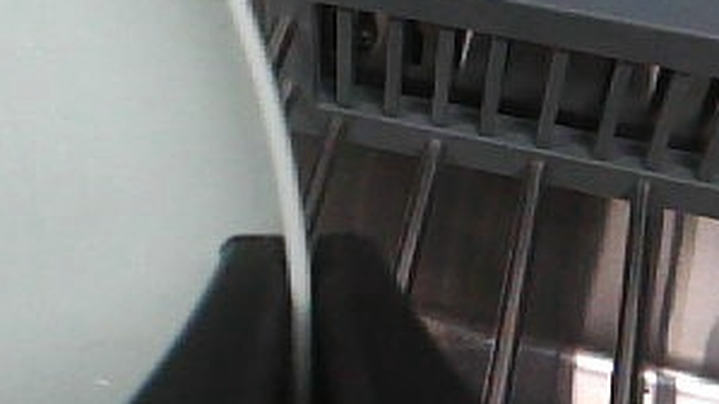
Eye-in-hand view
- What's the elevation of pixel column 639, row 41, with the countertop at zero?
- Relative to the countertop, the height of pixel column 639, row 41 is 0 mm.
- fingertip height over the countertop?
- The fingertips are 154 mm off the countertop.
